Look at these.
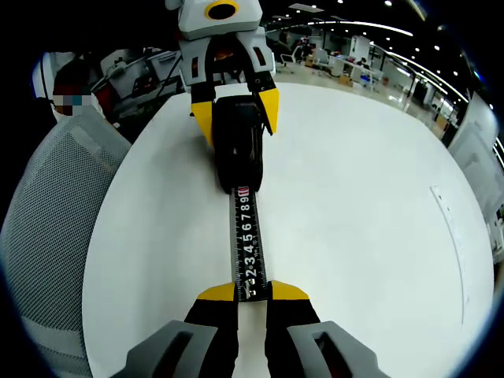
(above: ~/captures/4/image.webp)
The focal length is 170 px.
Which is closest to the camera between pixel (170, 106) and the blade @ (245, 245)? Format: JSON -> {"value": "blade @ (245, 245)"}
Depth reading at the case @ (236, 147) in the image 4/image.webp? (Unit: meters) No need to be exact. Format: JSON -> {"value_m": 0.15}
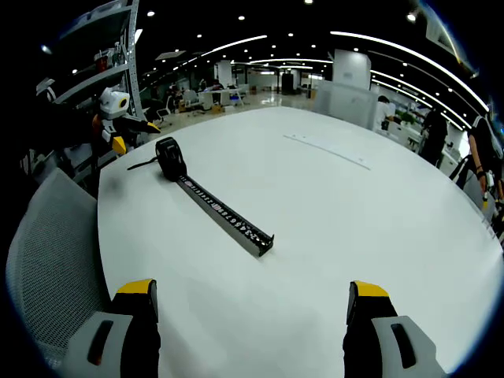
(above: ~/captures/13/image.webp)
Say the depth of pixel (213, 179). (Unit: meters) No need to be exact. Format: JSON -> {"value_m": 0.32}
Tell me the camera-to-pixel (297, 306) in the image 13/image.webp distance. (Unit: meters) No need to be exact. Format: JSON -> {"value_m": 0.15}
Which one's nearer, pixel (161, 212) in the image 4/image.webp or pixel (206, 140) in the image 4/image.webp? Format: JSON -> {"value": "pixel (161, 212) in the image 4/image.webp"}
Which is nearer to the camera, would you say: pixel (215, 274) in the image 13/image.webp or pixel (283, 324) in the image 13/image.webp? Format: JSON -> {"value": "pixel (283, 324) in the image 13/image.webp"}
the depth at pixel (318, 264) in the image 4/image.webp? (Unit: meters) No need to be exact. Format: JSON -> {"value_m": 0.13}
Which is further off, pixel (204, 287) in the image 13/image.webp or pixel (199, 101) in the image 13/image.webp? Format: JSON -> {"value": "pixel (199, 101) in the image 13/image.webp"}
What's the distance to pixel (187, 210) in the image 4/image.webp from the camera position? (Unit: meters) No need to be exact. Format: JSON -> {"value_m": 0.16}
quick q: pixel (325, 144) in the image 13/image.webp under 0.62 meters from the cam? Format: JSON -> {"value": true}
